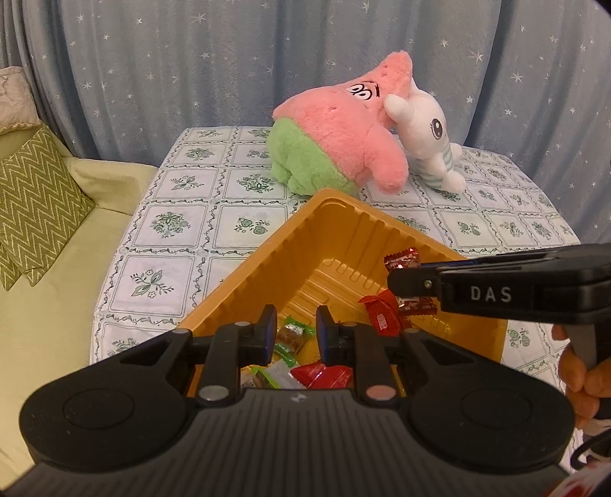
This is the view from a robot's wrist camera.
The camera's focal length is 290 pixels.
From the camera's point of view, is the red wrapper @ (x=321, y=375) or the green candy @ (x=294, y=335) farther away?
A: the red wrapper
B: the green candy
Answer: B: the green candy
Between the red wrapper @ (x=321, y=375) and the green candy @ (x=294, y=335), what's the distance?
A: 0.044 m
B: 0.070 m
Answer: A: 0.044 m
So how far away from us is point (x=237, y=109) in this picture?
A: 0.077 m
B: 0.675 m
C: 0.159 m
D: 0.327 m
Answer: B: 0.675 m
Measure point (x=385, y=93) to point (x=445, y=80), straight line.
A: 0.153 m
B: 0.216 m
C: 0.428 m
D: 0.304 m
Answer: D: 0.304 m
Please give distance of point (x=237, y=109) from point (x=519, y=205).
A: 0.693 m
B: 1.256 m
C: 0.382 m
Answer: A: 0.693 m
